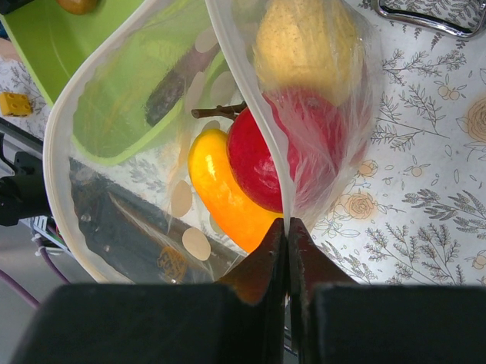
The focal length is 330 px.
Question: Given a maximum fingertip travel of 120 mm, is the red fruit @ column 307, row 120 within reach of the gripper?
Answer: Yes.

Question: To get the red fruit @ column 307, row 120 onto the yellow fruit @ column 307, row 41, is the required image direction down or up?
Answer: up

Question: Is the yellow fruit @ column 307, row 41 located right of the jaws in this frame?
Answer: Yes.

